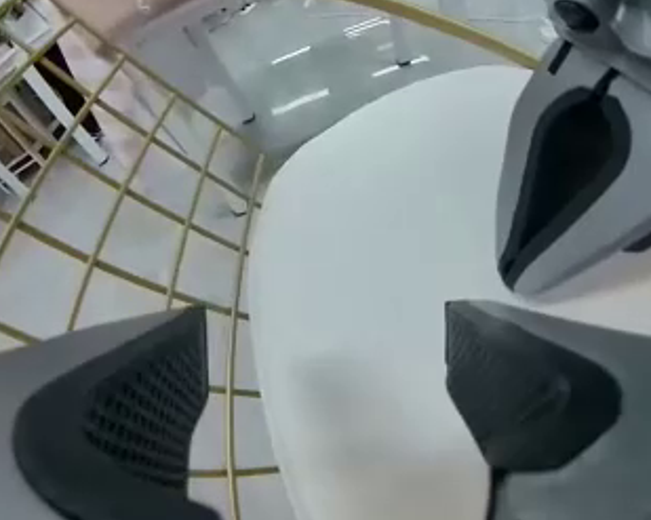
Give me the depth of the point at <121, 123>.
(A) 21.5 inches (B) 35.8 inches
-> (A) 21.5 inches
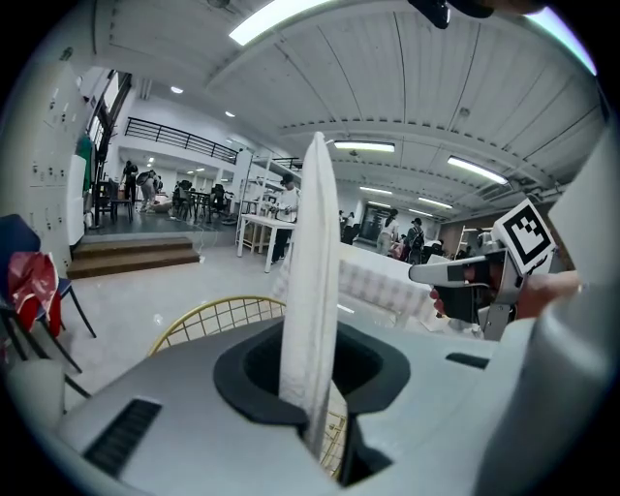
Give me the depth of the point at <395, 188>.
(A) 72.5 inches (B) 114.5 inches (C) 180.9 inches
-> (C) 180.9 inches
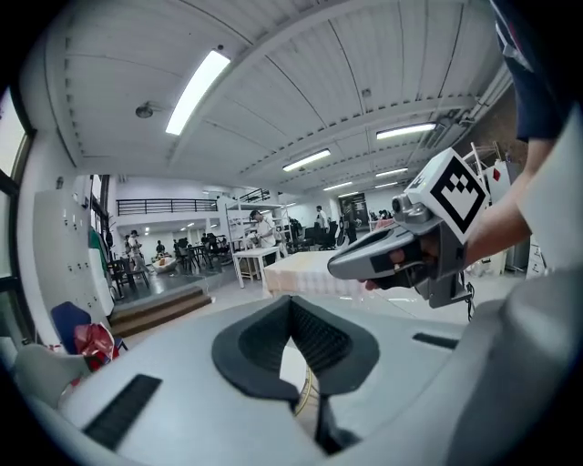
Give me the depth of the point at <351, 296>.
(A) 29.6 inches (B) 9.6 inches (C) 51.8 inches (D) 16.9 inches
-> (A) 29.6 inches
